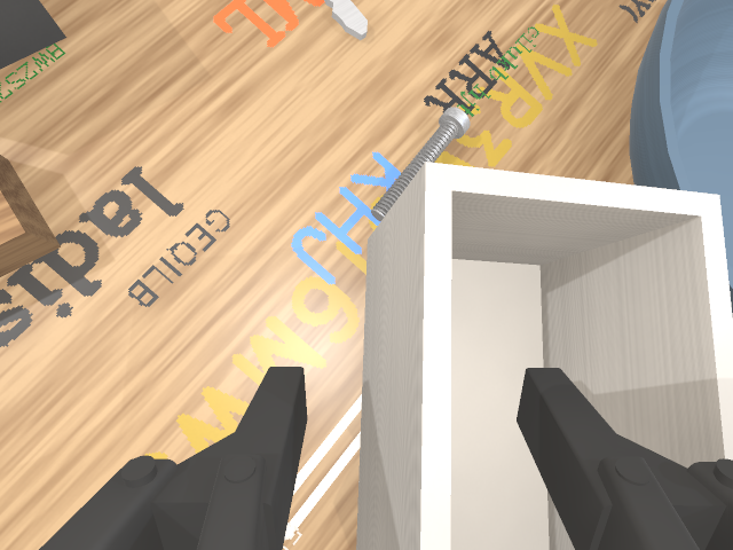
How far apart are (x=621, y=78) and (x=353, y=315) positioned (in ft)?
0.434

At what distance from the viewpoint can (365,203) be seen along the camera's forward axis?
0.129 meters

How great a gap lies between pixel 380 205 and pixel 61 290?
0.089m

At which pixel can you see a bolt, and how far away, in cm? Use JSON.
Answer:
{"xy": [430, 152], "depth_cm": 12.8}

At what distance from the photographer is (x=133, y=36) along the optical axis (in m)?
0.124

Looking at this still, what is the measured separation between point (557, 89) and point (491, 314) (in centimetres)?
8.5

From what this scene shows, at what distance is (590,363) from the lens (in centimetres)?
10.8

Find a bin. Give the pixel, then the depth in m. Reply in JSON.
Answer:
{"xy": [519, 307], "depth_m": 0.129}

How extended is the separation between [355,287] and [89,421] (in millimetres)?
77

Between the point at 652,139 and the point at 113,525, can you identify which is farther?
the point at 652,139

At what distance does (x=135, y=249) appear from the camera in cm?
11.5

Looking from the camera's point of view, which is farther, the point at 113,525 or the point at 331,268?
the point at 331,268

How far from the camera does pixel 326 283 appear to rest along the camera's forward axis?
0.123 meters

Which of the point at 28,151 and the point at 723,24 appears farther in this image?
the point at 723,24

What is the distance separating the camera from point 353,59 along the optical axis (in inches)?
5.35

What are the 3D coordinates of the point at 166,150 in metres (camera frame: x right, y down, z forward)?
(-0.058, -0.036, 0.121)

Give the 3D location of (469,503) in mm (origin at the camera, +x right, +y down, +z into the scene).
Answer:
(29, 64, 117)

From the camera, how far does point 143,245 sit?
11.6 centimetres

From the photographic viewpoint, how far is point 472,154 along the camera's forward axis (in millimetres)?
138
